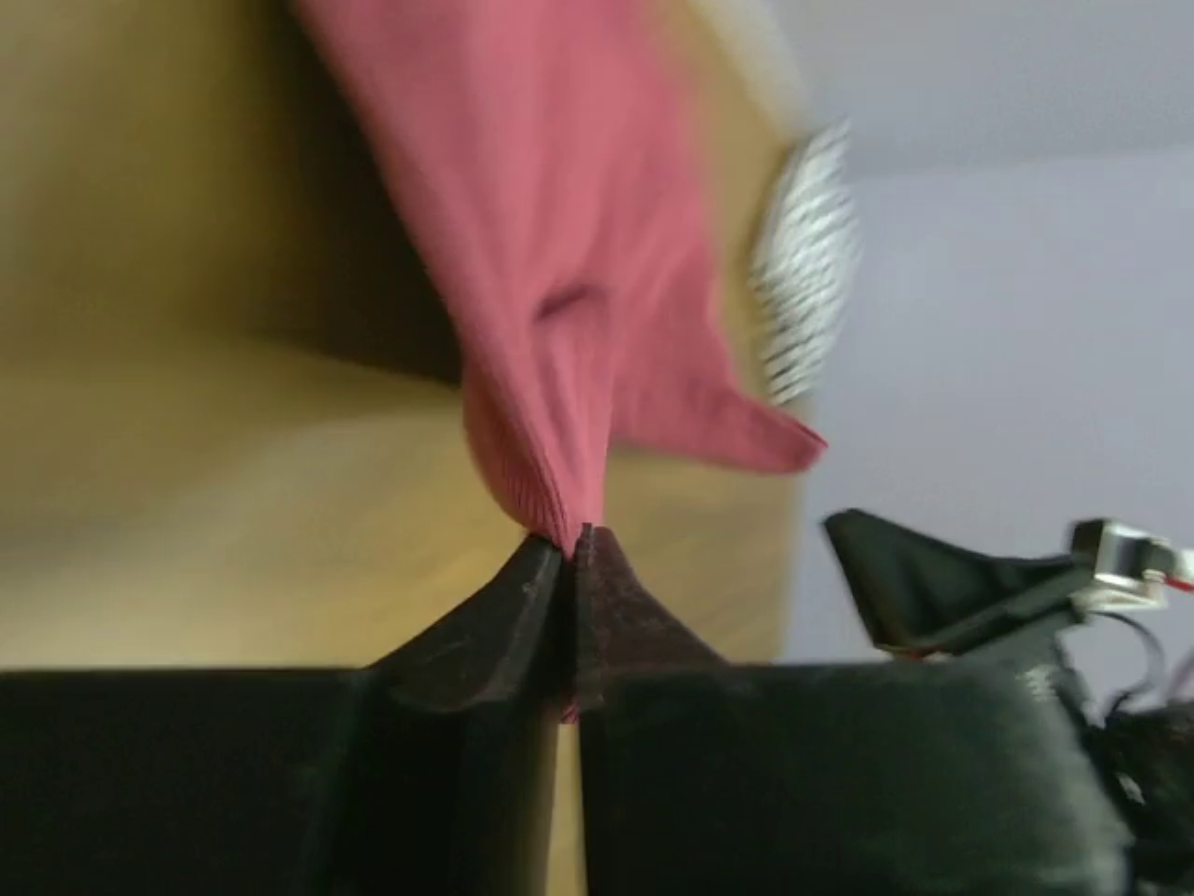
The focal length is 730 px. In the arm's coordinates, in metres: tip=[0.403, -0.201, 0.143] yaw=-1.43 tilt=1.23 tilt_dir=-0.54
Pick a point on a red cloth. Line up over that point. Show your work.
Red cloth: pixel (541, 224)
Going straight down, the gripper lands at: (206, 501)
Gap right in the picture ≈ 0.139 m
Gap up in the picture ≈ 0.105 m
Picture right, in the arm's axes = (cos(yaw), sin(yaw)) = (cos(-1.43), sin(-1.43)) = (0.140, -0.990)
Picture up, in the arm's axes = (-sin(yaw), cos(yaw)) = (0.990, 0.140)
Move = gap right * picture right + gap up * picture up = 0.139 * (0.140, -0.990) + 0.105 * (0.990, 0.140) = (0.123, -0.123) m
New position = tip + move = (0.403, -0.201) + (0.123, -0.123) = (0.526, -0.324) m
Distance to move = sqrt(0.123^2 + (-0.123)^2) = 0.174 m
Lined up already (within 0.02 m)? 0.174 >= 0.02, so no
